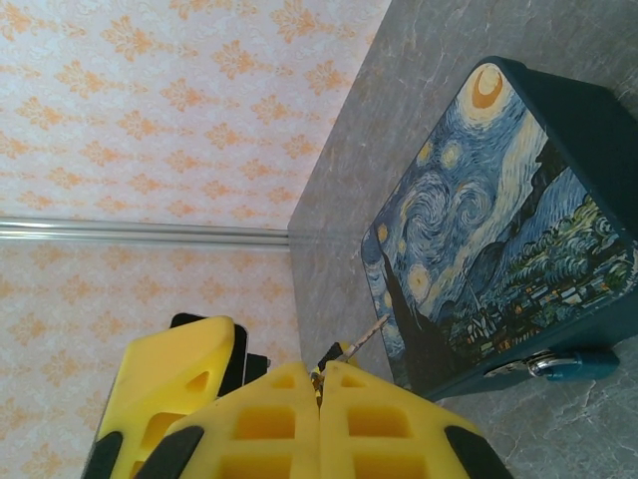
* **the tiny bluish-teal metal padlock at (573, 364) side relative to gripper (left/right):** right
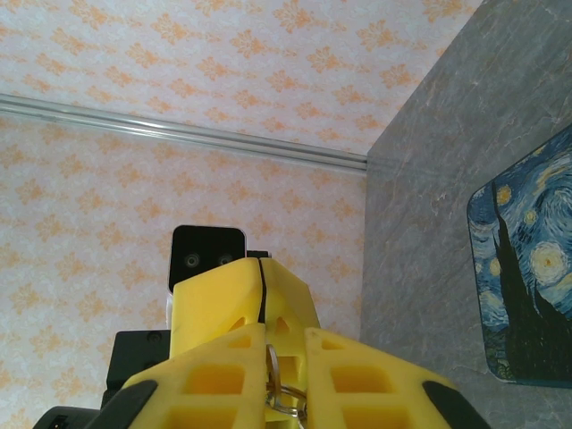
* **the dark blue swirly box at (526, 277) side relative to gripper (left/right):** right
